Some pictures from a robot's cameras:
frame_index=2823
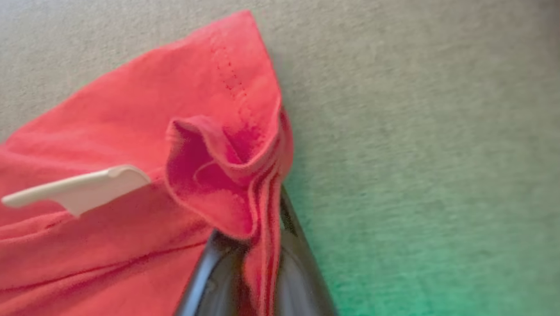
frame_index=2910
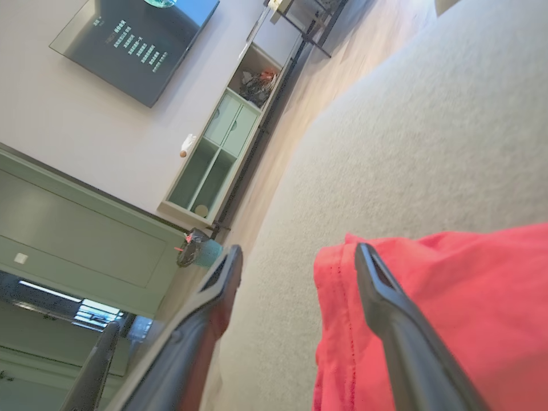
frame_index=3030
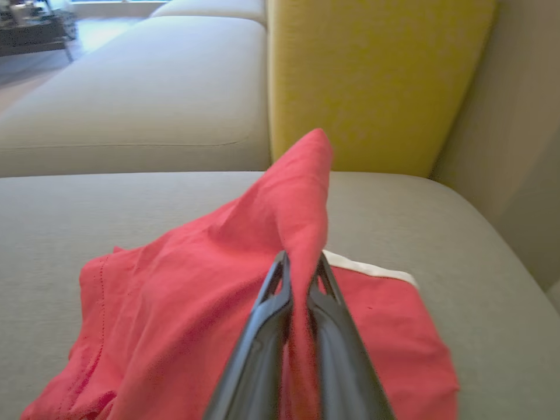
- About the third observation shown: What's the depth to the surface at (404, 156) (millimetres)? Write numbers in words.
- Four hundred twenty-seven millimetres.
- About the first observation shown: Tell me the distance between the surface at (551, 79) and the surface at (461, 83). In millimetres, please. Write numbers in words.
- Twenty-five millimetres.
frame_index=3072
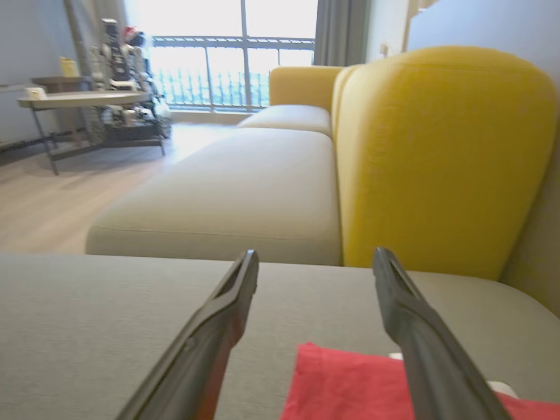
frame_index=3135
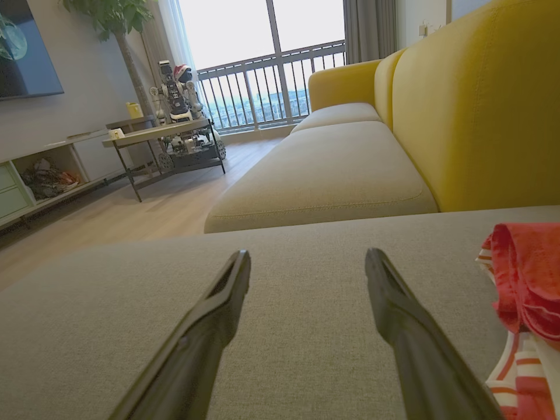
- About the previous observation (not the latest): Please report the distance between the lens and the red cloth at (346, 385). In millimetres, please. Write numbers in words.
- One hundred ninety millimetres.
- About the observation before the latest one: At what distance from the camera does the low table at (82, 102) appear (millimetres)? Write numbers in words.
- One thousand seven hundred eighty-eight millimetres.
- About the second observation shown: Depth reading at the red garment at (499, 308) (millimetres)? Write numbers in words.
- One hundred seventeen millimetres.
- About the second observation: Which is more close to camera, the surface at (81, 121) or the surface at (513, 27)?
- The surface at (513, 27).
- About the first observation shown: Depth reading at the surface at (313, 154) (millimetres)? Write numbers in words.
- One hundred fifteen millimetres.
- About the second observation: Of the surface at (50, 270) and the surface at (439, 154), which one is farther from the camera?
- The surface at (50, 270).
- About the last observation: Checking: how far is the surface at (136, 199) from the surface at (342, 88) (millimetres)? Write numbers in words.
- One thousand eight hundred sixty-eight millimetres.
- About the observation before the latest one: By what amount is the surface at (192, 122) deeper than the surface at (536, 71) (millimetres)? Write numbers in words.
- Three thousand two hundred eight millimetres.
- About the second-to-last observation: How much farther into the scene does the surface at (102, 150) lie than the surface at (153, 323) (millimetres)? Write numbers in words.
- Two thousand ninety-one millimetres.
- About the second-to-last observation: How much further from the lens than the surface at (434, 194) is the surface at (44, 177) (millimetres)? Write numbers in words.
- One thousand five hundred fifteen millimetres.
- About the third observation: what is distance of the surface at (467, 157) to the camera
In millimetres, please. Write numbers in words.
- Three hundred eighty-four millimetres.
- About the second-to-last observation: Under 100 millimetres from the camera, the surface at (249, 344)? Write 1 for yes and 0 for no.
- 0
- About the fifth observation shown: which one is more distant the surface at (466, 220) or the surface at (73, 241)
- The surface at (73, 241).
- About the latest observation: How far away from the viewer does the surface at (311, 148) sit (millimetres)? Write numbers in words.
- One thousand sixty-two millimetres.
